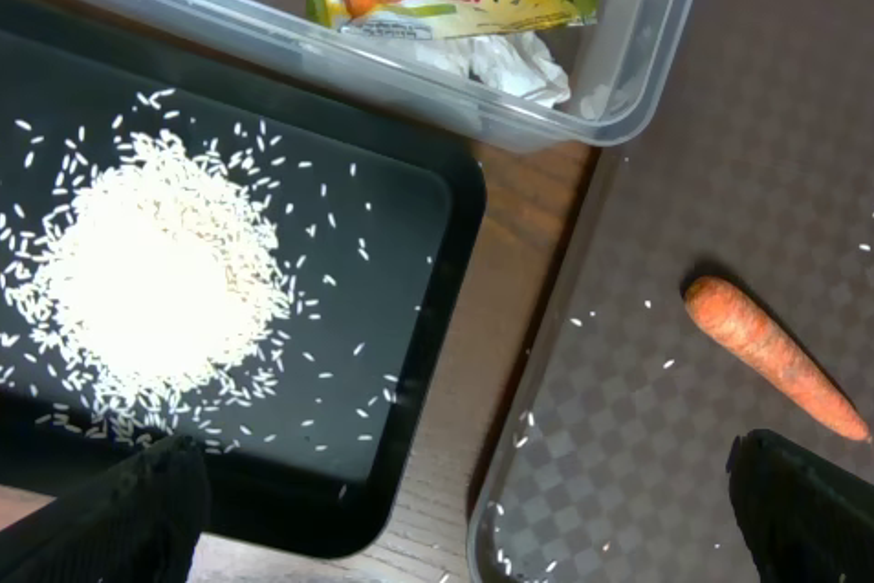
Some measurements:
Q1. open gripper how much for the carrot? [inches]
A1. Approximately 0.9 inches

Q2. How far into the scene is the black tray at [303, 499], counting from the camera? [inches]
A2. Approximately 11.2 inches

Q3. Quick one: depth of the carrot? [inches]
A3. Approximately 11.4 inches

